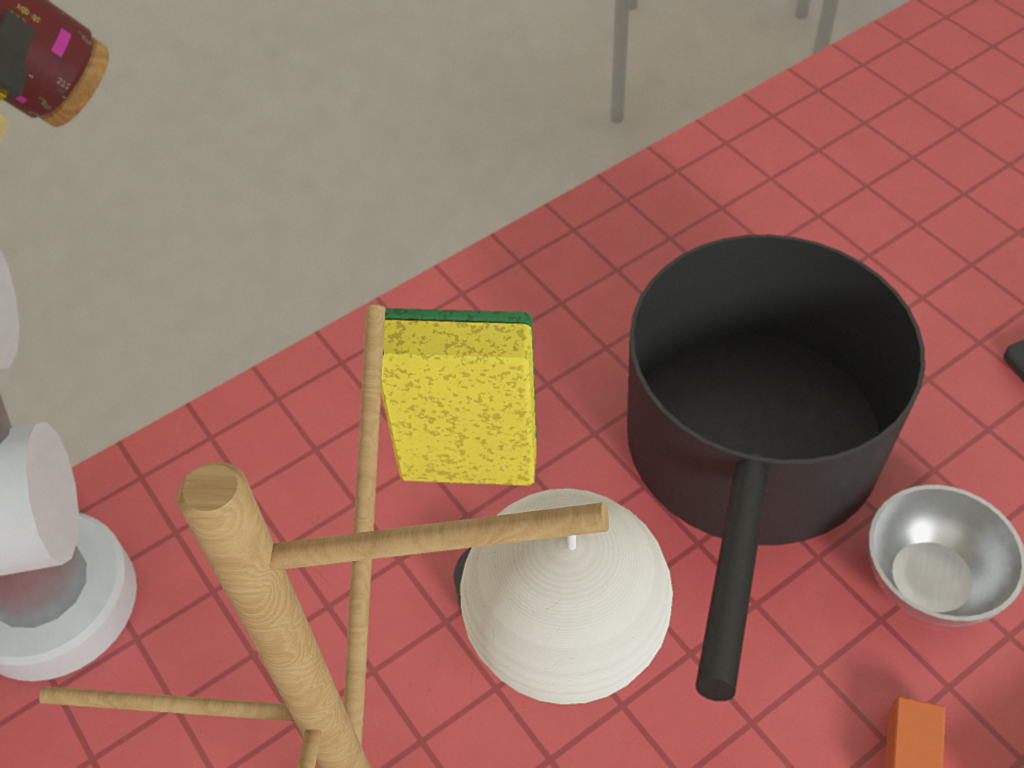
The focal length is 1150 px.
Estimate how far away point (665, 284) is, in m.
0.846
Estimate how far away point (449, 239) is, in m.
2.210
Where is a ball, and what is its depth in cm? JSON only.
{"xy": [568, 604], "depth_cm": 28.2}
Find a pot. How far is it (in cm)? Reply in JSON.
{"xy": [768, 390], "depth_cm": 90.2}
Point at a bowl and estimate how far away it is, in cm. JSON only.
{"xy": [946, 555], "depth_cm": 81.3}
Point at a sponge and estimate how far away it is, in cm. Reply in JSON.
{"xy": [460, 395], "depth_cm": 51.3}
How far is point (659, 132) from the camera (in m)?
2.365
